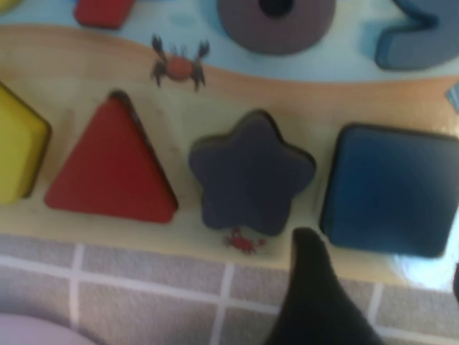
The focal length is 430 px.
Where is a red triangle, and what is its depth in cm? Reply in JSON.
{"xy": [112, 167], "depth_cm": 11.9}
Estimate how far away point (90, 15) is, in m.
0.108
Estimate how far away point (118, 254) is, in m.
0.139
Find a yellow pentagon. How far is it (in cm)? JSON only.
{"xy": [18, 148], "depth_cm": 11.8}
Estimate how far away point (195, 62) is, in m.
0.115
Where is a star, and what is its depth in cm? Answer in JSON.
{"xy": [249, 175], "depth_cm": 11.8}
